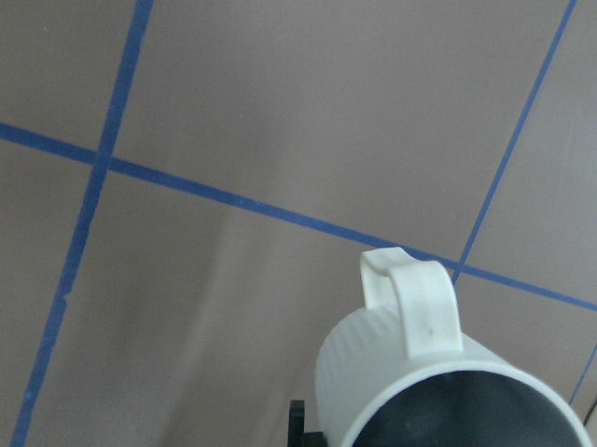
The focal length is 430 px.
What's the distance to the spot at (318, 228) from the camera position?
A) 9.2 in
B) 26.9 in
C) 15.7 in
C)

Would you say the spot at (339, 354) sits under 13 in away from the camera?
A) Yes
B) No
A)

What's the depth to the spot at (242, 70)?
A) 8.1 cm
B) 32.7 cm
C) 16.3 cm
B)

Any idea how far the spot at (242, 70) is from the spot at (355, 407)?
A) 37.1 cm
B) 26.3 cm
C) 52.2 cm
B)

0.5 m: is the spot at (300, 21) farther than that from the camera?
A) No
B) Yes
A)

